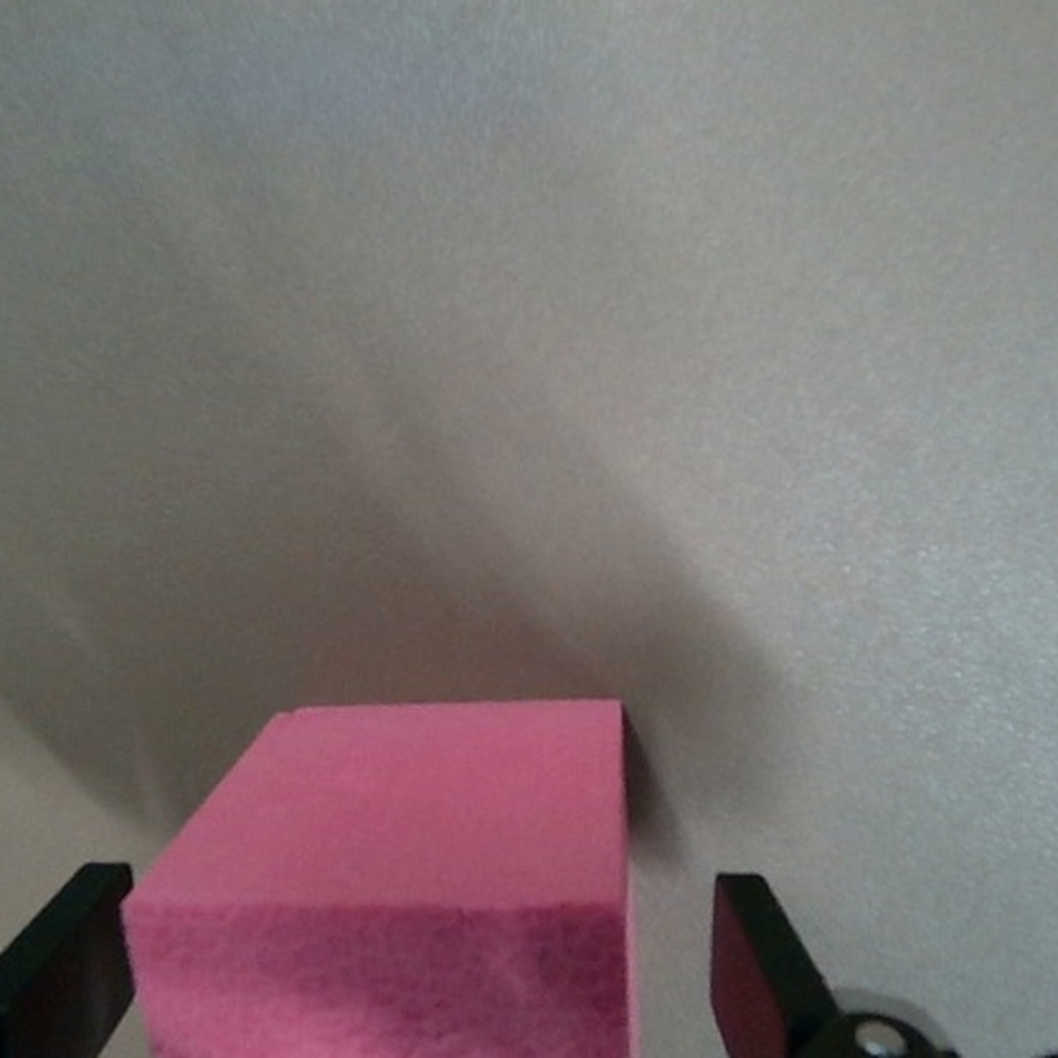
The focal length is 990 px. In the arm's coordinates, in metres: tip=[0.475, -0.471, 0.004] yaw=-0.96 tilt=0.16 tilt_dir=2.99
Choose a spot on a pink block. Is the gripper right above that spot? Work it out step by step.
Pink block: pixel (407, 947)
Where the gripper would land: (436, 886)
Gap right in the image ≈ 0.008 m, after correcting for the viewing angle (in raw pixels, the point is left of the landing spot)
Gap up in the image ≈ 0.029 m, after correcting for the viewing angle (in raw pixels, the point is below the landing spot)
Image right, in the arm's axes = (cos(yaw), sin(yaw)) = (cos(-0.96), sin(-0.96)) = (0.574, -0.819)
Image up, in the arm's axes = (-sin(yaw), cos(yaw)) = (0.819, 0.574)
Move = gap right × image right + gap up × image up = 0.008 × (0.574, -0.819) + 0.029 × (0.819, 0.574) = (0.028, 0.010) m
Goal = tip + move = (0.475, -0.471) + (0.028, 0.010) = (0.503, -0.461) m
Distance to move = √(0.028² + 0.010²) = 0.030 m
Lined up (within 0.02 m)? 0.030 ≥ 0.02, so no
